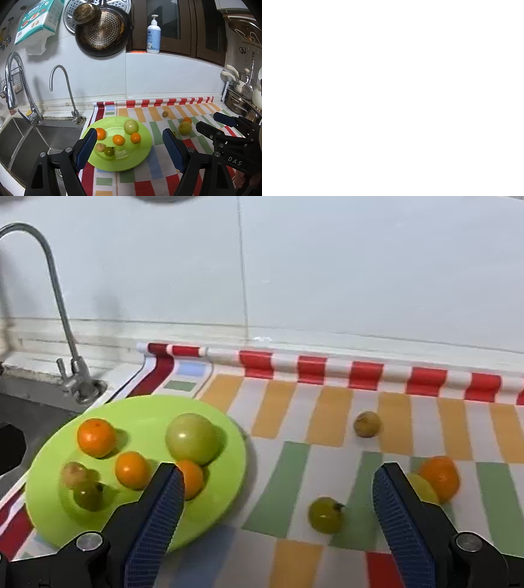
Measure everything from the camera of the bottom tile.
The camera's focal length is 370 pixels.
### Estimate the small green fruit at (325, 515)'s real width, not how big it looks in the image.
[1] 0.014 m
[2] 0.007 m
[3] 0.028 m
[3] 0.028 m

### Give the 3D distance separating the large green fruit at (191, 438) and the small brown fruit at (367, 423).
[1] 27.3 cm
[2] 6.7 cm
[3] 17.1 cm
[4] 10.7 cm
[3] 17.1 cm

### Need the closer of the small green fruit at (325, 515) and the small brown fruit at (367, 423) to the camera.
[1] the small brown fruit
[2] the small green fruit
[2] the small green fruit

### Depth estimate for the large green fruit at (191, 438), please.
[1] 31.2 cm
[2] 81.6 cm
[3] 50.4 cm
[1] 31.2 cm

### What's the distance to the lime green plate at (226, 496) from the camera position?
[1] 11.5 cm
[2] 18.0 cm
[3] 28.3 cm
[3] 28.3 cm

